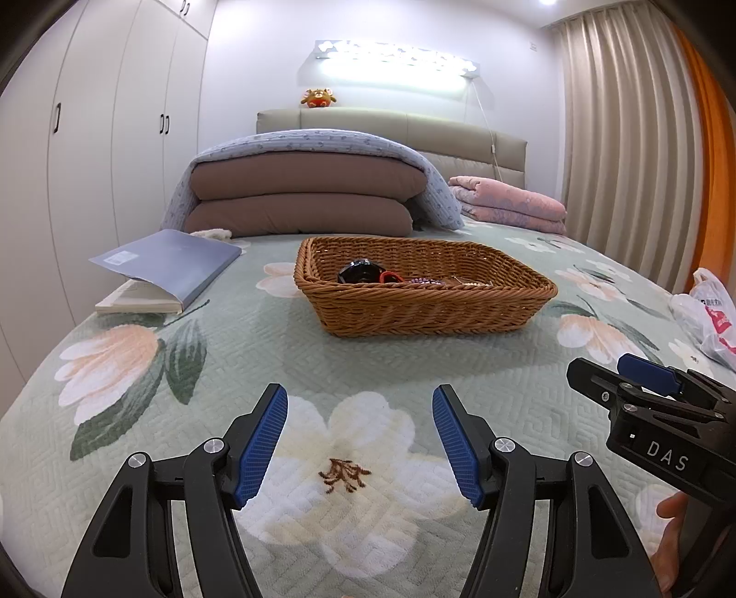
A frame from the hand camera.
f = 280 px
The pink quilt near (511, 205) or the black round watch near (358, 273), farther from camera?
the pink quilt
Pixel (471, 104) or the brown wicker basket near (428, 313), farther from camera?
pixel (471, 104)
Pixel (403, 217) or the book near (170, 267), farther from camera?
pixel (403, 217)
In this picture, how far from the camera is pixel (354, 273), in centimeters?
30 centimeters
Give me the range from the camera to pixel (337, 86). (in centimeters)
149 centimeters
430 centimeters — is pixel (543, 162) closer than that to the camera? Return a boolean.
true
